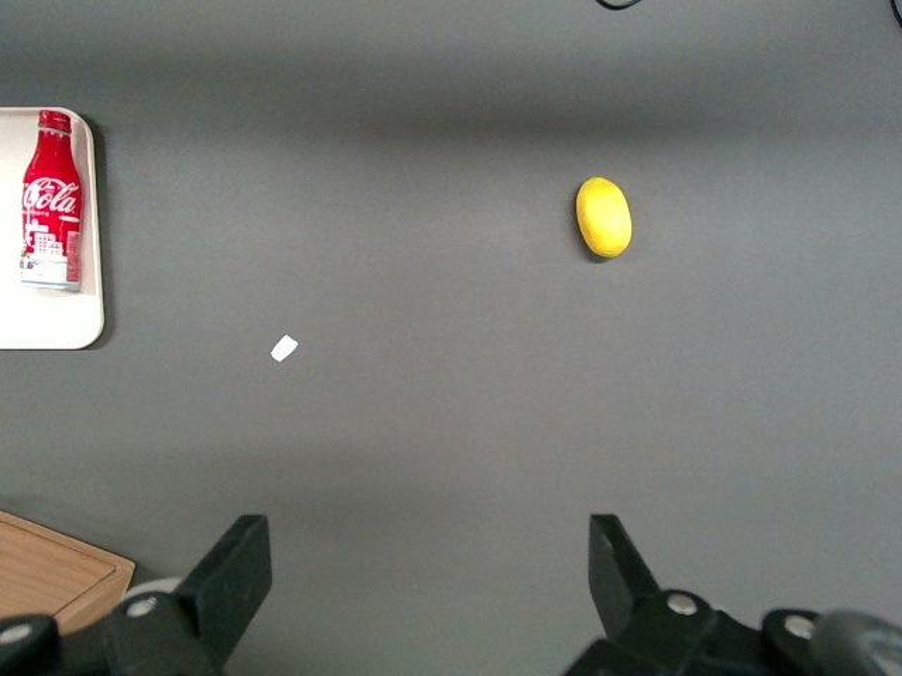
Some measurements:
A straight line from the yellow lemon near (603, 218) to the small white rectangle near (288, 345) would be 338 mm long.
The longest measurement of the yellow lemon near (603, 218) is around 75 mm.
